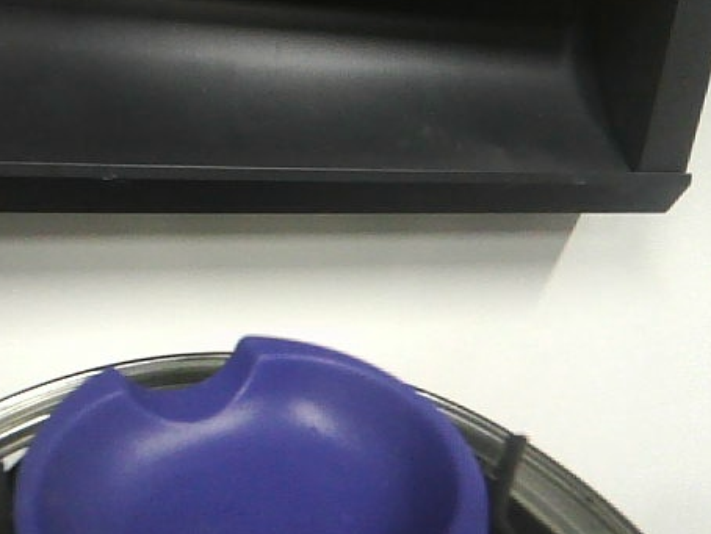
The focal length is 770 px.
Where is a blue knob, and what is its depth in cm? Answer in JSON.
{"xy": [270, 525], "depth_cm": 10.1}
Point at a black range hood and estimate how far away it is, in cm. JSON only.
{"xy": [207, 75], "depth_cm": 38.4}
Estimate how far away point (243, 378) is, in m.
0.111
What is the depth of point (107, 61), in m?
0.370
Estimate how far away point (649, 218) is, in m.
0.524
